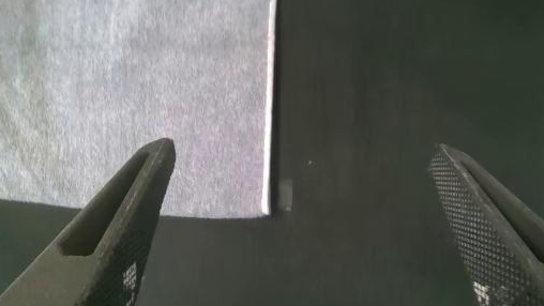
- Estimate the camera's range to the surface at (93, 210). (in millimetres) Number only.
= 90
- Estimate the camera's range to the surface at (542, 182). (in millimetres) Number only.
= 287
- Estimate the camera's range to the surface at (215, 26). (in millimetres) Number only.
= 340
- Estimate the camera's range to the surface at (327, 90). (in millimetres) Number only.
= 326
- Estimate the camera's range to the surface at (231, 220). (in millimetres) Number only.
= 347
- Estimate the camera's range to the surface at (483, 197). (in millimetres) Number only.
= 96
